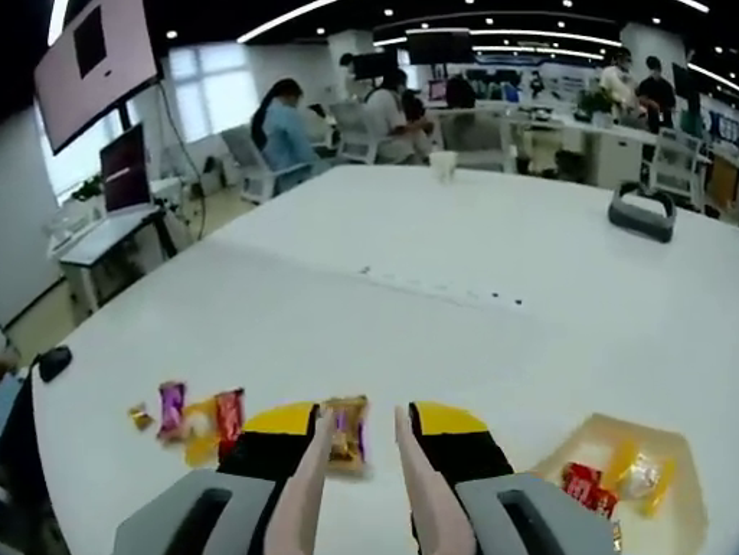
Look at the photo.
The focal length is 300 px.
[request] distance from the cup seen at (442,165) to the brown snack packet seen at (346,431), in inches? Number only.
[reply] 27.4
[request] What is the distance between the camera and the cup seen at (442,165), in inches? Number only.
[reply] 29.4
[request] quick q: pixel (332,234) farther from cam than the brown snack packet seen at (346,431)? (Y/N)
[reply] Y
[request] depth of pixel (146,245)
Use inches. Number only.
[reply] 79.0
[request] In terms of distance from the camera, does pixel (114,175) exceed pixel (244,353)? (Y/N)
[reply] Y
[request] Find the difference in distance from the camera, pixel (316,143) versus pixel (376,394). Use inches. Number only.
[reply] 113.7
